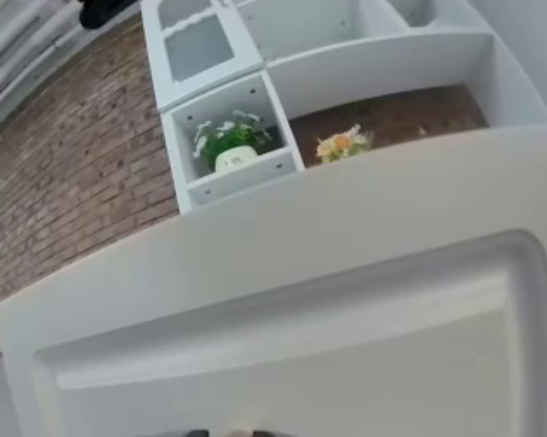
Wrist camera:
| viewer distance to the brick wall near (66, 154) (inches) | 45 |
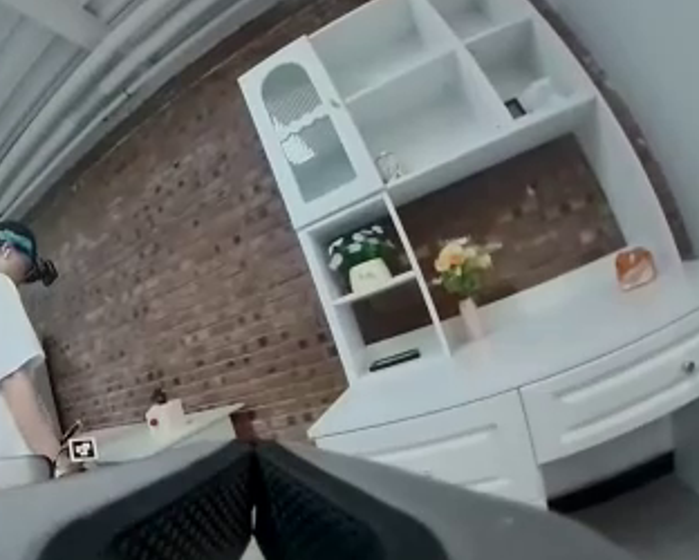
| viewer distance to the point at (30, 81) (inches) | 51 |
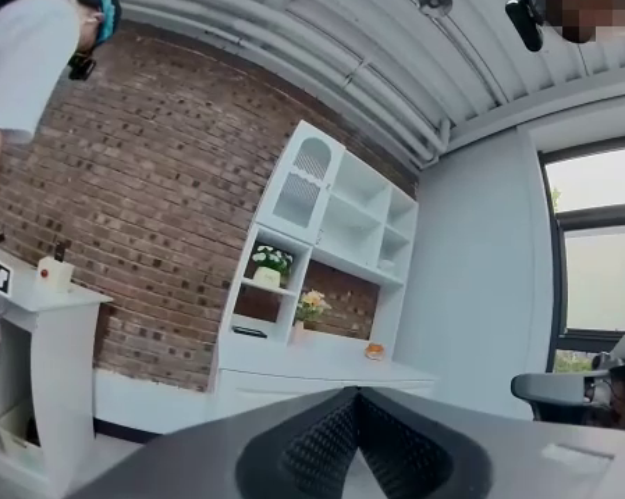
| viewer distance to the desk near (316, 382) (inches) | 23 |
